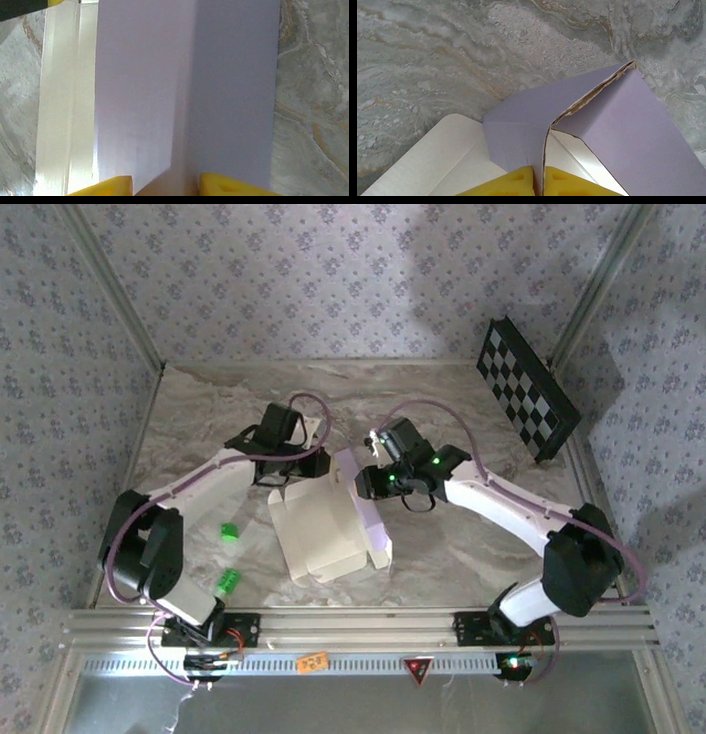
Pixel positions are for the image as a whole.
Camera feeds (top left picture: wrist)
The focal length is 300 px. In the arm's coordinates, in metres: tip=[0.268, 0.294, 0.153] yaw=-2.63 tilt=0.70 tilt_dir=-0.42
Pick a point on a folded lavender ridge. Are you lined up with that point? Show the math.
Folded lavender ridge: pixel (178, 44)
Where the gripper would land if it went straight down: (167, 189)
Gap right in the image ≈ 0.008 m
Gap up in the image ≈ 0.043 m
Image right, in the arm's axes = (cos(yaw), sin(yaw)) = (cos(-2.63), sin(-2.63)) = (-0.872, -0.490)
Image up, in the arm's axes = (-sin(yaw), cos(yaw)) = (0.490, -0.872)
Move = gap right · image right + gap up · image up = 0.008 · (-0.872, -0.490) + 0.043 · (0.490, -0.872) = (0.014, -0.041) m
Goal = tip + move = (0.268, 0.294) + (0.014, -0.041) = (0.282, 0.253) m
Length of the move = √(0.014² + (-0.041)²) = 0.043 m
Lined up (within 0.02 m)? 0.043 ≥ 0.02, so no
